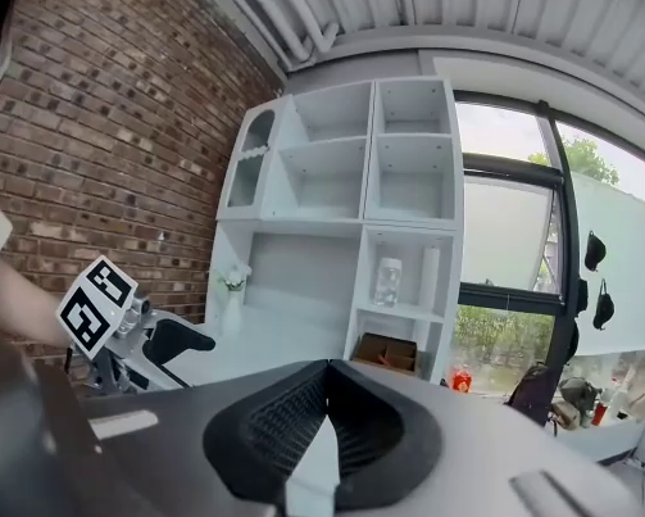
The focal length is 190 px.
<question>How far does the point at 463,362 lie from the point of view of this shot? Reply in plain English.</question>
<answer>About 96.3 centimetres.</answer>
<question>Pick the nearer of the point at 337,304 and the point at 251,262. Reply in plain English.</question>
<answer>The point at 337,304 is nearer the lens.</answer>
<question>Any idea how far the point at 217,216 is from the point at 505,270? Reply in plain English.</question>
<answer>Somewhere around 167.5 centimetres.</answer>
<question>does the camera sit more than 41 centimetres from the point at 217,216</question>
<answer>Yes</answer>
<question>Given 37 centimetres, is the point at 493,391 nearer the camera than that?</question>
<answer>No</answer>
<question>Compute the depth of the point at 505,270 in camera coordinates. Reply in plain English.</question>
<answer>It's 93.9 centimetres away.</answer>
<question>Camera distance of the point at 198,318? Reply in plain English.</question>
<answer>Roughly 91.6 centimetres from the viewpoint.</answer>
